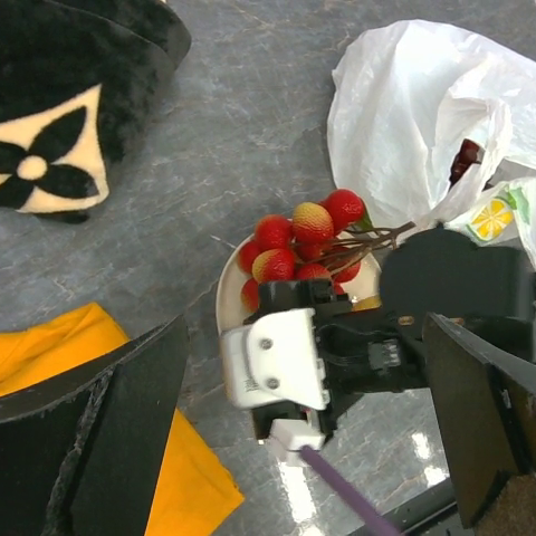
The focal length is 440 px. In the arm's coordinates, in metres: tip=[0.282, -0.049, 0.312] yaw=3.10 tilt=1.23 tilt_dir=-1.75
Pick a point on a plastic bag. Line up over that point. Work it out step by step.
Plastic bag: pixel (422, 86)
Where the gripper would land: (248, 353)
Gap right in the image: about 0.198 m
Gap up in the image: about 0.301 m
Image right, in the arm's axes = (cos(yaw), sin(yaw)) = (cos(3.10), sin(3.10)) = (-0.999, 0.042)
Image up, in the arm's axes = (-sin(yaw), cos(yaw)) = (-0.042, -0.999)
Move = gap right * image right + gap up * image up = 0.198 * (-0.999, 0.042) + 0.301 * (-0.042, -0.999) = (-0.210, -0.292) m
Goal = tip + move = (0.282, -0.049) + (-0.210, -0.292) = (0.072, -0.341) m
Length of the move = sqrt((-0.210)^2 + (-0.292)^2) = 0.360 m
Already lined up (within 0.02 m)? 0.360 >= 0.02, so no
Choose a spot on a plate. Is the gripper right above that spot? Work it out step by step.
Plate: pixel (231, 313)
Where the gripper would land: (248, 353)
Gap right in the image: about 0.032 m, ignoring height (the point only appears left of the landing spot because of the viewpoint)
Gap up in the image: about 0.068 m
Image right, in the arm's axes = (cos(yaw), sin(yaw)) = (cos(3.10), sin(3.10)) = (-0.999, 0.042)
Image up, in the arm's axes = (-sin(yaw), cos(yaw)) = (-0.042, -0.999)
Move = gap right * image right + gap up * image up = 0.032 * (-0.999, 0.042) + 0.068 * (-0.042, -0.999) = (-0.035, -0.067) m
Goal = tip + move = (0.282, -0.049) + (-0.035, -0.067) = (0.247, -0.116) m
Length of the move = sqrt((-0.035)^2 + (-0.067)^2) = 0.076 m
Lined up (within 0.02 m)? 0.076 >= 0.02, so no
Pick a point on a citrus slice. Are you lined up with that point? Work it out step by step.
Citrus slice: pixel (495, 217)
Where the gripper would land: (248, 353)
Gap right in the image: about 0.325 m
Gap up in the image: about 0.194 m
Image right, in the arm's axes = (cos(yaw), sin(yaw)) = (cos(3.10), sin(3.10)) = (-0.999, 0.042)
Image up, in the arm's axes = (-sin(yaw), cos(yaw)) = (-0.042, -0.999)
Move = gap right * image right + gap up * image up = 0.325 * (-0.999, 0.042) + 0.194 * (-0.042, -0.999) = (-0.333, -0.180) m
Goal = tip + move = (0.282, -0.049) + (-0.333, -0.180) = (-0.051, -0.229) m
Length of the move = sqrt((-0.333)^2 + (-0.180)^2) = 0.379 m
Lined up (within 0.02 m)? 0.379 >= 0.02, so no
